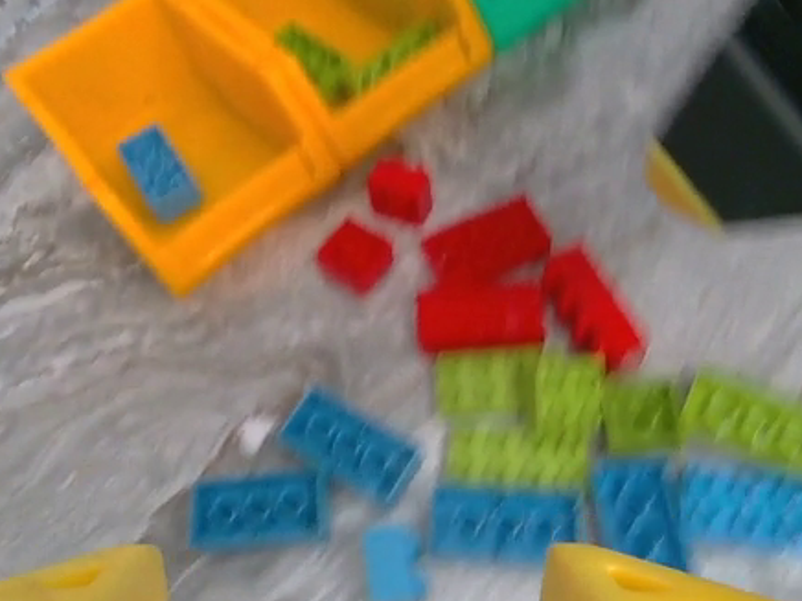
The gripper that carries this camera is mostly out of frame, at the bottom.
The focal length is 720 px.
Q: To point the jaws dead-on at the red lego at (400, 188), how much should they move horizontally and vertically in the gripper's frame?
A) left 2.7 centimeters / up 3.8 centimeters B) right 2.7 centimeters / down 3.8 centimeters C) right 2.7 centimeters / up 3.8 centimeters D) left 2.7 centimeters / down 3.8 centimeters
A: B
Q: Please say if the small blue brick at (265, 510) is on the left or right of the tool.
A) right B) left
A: B
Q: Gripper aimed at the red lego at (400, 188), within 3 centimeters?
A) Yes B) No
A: B
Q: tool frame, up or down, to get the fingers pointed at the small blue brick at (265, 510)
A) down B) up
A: A
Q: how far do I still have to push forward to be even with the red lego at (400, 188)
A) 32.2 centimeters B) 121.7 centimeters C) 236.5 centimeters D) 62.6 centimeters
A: A
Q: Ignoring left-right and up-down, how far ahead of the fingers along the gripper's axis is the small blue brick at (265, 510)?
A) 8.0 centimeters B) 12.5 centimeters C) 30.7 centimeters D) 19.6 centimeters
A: D
